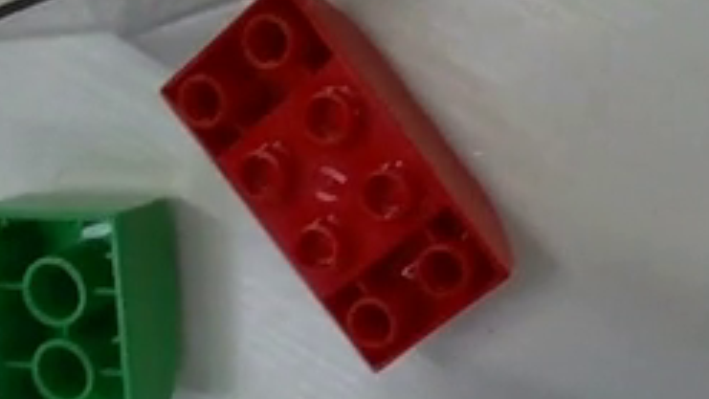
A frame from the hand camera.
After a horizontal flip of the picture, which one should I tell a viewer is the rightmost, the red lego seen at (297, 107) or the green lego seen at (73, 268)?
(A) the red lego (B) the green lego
B
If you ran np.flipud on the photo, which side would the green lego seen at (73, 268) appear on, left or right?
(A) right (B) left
B
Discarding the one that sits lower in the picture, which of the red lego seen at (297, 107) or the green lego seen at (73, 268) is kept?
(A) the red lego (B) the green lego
A
